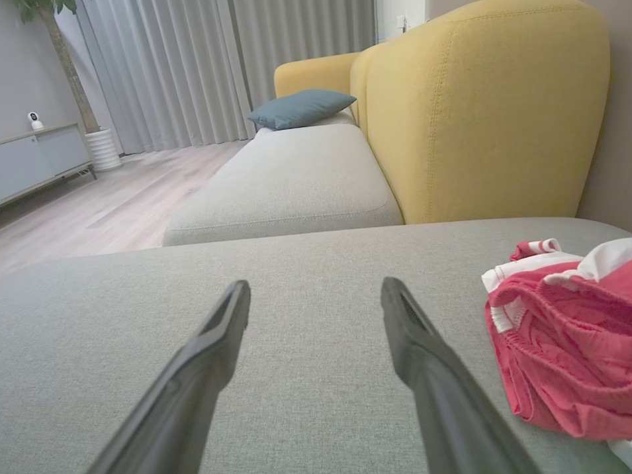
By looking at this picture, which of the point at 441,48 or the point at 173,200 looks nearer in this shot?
the point at 441,48

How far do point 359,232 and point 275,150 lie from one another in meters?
0.780

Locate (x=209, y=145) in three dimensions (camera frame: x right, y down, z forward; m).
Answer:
(-1.215, -1.033, 3.774)

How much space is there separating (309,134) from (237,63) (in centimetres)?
262.0

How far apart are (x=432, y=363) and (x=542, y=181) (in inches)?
25.59

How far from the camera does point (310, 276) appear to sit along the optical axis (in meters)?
0.401

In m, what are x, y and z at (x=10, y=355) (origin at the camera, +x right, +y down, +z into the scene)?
(-0.348, 0.133, 0.343)

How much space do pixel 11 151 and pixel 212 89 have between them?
2.034 meters

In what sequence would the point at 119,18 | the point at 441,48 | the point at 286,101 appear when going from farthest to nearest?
the point at 119,18 → the point at 286,101 → the point at 441,48

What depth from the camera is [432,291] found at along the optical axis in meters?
0.350

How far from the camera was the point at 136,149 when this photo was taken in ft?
13.050

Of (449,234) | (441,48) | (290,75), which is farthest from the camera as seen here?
(290,75)

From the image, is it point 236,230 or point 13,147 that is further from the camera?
point 13,147

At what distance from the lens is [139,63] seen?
3562 mm

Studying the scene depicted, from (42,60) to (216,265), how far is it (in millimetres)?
3679

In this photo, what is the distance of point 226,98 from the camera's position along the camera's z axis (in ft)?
12.096

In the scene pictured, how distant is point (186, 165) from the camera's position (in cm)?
299.5

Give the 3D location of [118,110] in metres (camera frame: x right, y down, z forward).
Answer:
(-2.267, -1.456, 3.780)

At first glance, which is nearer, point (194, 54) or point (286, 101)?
point (286, 101)

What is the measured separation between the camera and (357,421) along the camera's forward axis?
0.768 ft

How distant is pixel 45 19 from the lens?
9.073 feet

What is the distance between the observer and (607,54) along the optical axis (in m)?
0.510

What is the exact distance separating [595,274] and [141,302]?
0.459 metres
